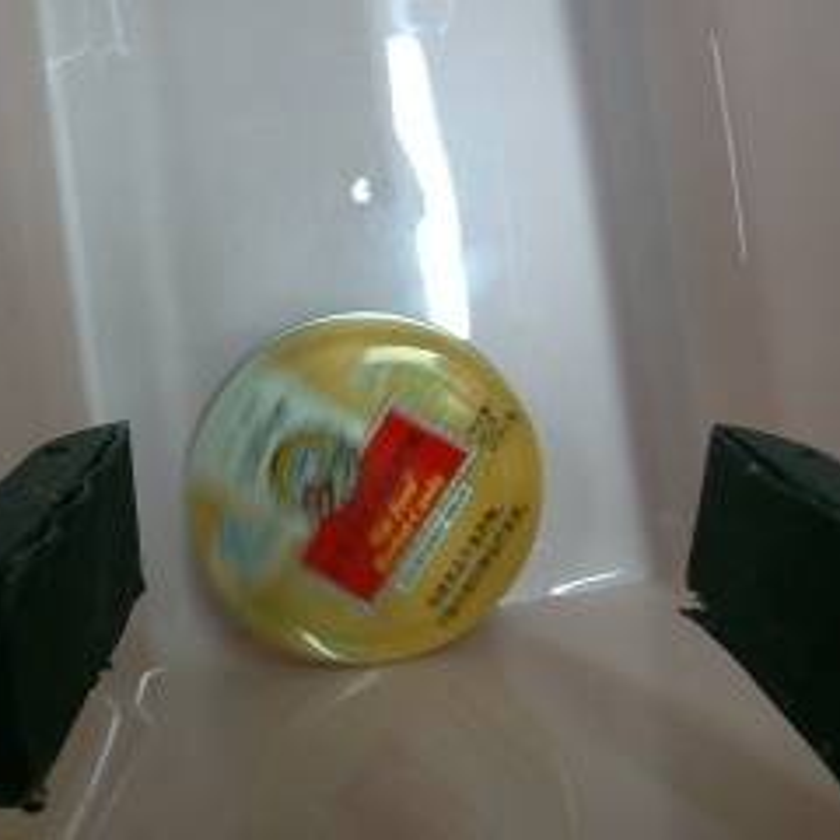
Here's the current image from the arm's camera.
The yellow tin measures 7.9 cm across.
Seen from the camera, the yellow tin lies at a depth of 17.1 cm.
